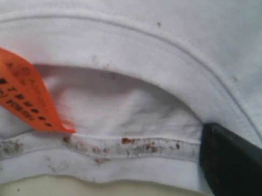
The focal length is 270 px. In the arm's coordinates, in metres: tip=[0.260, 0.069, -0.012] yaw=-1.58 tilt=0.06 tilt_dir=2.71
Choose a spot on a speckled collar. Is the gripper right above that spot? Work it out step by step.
Speckled collar: at (100, 146)
Going straight down, the gripper lands at: (97, 145)
Offset right in the picture ≈ 0.001 m
Offset up in the picture ≈ 0.000 m
Picture right, in the arm's axes = (cos(yaw), sin(yaw)) = (cos(-1.58), sin(-1.58)) = (-0.009, -1.000)
Picture up, in the arm's axes = (-sin(yaw), cos(yaw)) = (1.000, -0.009)
Move = offset right × picture right + offset up × picture up = 0.001 × (-0.009, -1.000) + 0.000 × (1.000, -0.009) = (0.000, -0.001) m
New position = tip + move = (0.260, 0.069) + (0.000, -0.001) = (0.260, 0.068) m
Length of the move = √(0.000² + (-0.001)²) = 0.001 m
Lined up (within 0.02 m)? 0.001 < 0.02, so yes
